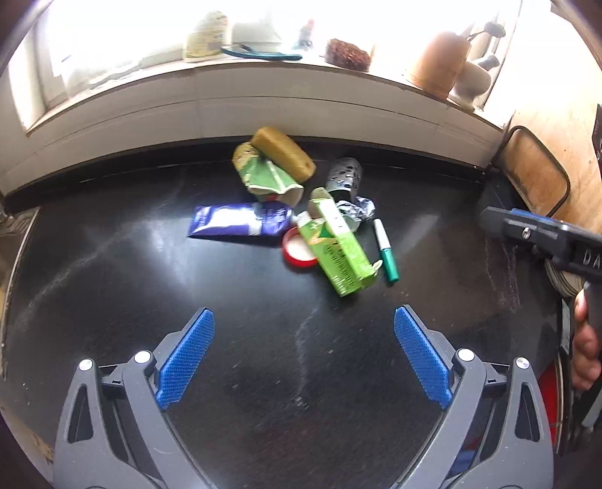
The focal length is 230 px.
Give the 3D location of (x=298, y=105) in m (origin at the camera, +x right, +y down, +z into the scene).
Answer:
(-0.004, -0.224, 0.325)

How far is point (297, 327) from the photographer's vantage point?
238mm

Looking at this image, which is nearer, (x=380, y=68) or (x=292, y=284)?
(x=292, y=284)

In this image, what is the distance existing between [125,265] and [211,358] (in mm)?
170

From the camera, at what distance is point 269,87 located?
0.291m

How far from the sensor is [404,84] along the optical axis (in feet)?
0.968

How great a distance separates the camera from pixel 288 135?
372mm

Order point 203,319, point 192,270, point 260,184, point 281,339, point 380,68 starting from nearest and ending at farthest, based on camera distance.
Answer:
point 203,319 < point 281,339 < point 192,270 < point 260,184 < point 380,68

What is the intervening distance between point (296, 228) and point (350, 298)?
10.8 cm

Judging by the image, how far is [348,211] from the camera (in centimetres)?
29.4

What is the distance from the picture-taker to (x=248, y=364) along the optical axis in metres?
0.208

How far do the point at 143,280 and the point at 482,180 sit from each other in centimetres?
75.3

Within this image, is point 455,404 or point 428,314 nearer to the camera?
point 455,404

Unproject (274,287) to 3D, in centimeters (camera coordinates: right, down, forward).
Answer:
(-3.1, 4.9, 25.9)

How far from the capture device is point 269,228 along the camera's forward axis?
28.4 cm

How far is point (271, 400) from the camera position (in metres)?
0.190

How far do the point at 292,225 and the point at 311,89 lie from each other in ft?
0.719

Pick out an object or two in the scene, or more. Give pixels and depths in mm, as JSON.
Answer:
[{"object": "red lid", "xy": [297, 251], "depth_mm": 279}]
